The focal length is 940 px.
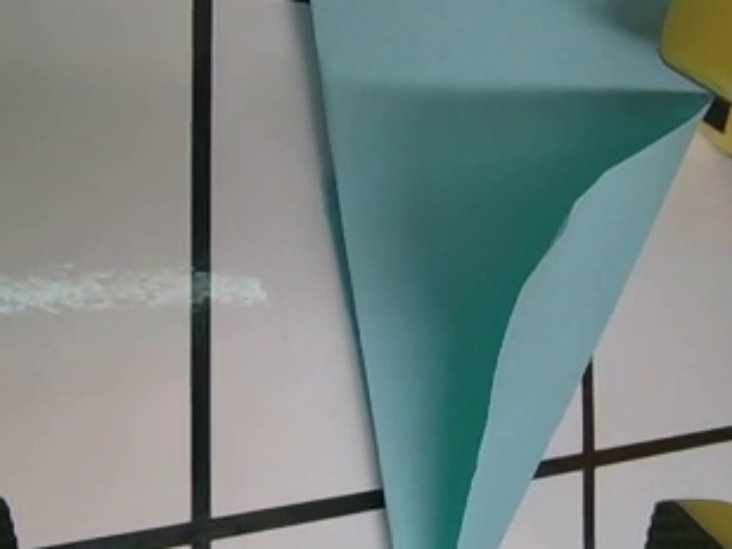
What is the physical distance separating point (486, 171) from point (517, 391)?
0.050 m

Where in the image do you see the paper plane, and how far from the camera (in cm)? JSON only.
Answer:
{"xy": [491, 105], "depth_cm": 19.8}

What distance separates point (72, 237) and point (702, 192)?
16.8cm

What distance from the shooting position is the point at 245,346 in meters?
0.174

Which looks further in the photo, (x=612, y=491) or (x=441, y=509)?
(x=612, y=491)

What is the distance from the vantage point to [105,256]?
6.21 inches

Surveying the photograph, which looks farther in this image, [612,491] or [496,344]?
[612,491]

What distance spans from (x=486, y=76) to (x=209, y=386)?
0.284 ft

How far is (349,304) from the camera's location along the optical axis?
18.7cm

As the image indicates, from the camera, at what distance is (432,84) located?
19.0cm

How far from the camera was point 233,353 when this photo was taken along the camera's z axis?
173mm

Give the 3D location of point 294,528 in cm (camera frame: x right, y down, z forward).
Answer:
(-1.4, 4.8, 18.1)

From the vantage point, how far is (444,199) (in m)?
0.193

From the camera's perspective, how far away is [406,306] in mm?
192

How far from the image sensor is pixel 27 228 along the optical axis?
150 mm

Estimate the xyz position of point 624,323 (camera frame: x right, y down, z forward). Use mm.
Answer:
(63, 12, 234)
